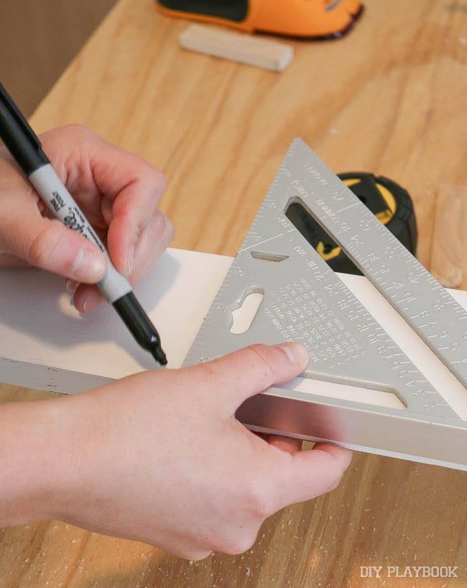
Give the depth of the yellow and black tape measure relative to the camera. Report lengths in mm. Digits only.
623
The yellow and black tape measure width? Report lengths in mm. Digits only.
65
